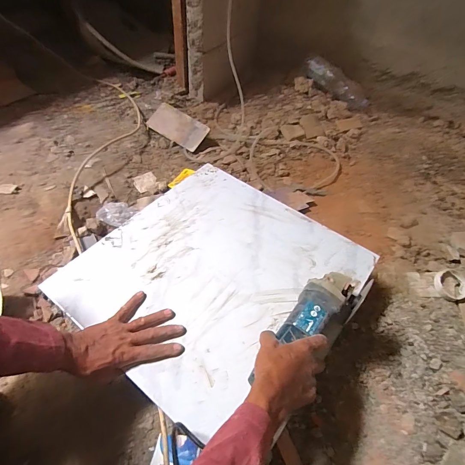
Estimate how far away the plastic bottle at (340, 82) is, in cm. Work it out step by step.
Opposite edges: (305, 61), (368, 105)
Actual size ≈ 32.8 cm
Apparent size = √((368 - 305)² + (105 - 61)²) = 77 px
Focal length ≈ 320 px
Depth = focal length × actual size / apparent size = 320 × 32.8 / 77 = 136.3 cm
